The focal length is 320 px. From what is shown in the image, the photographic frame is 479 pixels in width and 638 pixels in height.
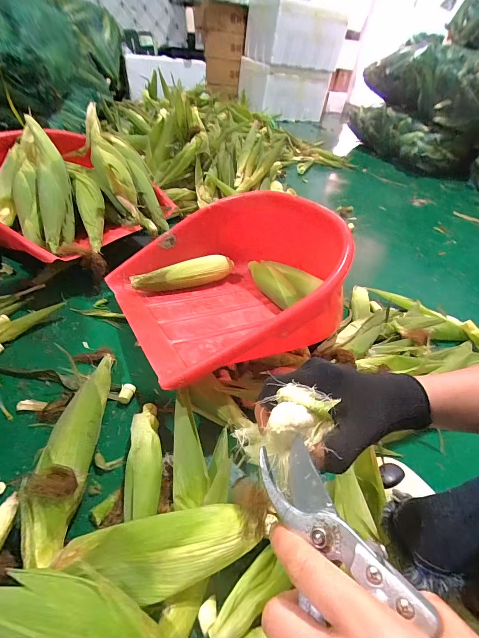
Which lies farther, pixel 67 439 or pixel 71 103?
pixel 71 103

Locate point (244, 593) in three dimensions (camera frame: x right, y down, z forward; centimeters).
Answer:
(0.6, 31.6, 36.8)

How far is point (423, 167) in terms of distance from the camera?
1.84 metres

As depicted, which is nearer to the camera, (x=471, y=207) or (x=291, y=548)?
(x=291, y=548)

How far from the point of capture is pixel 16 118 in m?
1.10

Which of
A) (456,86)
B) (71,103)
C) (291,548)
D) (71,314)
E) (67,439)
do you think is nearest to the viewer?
(291,548)

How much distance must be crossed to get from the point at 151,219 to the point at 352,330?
0.60 m

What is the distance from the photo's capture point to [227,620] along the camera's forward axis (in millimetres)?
355

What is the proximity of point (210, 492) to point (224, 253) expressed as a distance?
0.62 m

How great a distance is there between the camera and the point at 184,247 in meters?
0.82

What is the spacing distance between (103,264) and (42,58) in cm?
84.3

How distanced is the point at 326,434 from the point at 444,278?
1.01 metres

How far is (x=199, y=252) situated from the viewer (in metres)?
0.85

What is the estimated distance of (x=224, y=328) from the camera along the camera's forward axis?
0.67m

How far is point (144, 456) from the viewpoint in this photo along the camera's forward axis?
45.1cm

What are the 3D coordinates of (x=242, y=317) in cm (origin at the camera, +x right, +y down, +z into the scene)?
(0.6, -0.2, 71.8)

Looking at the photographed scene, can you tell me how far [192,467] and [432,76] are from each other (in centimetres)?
219.2

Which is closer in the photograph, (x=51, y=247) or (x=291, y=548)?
(x=291, y=548)

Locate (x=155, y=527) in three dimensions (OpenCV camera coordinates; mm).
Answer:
(-96, 240, 368)

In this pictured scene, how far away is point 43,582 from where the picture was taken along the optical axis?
32.3cm

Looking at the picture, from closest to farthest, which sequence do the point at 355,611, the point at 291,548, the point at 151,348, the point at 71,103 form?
the point at 355,611, the point at 291,548, the point at 151,348, the point at 71,103

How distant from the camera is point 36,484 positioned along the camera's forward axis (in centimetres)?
39.2

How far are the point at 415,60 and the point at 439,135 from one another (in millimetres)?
433
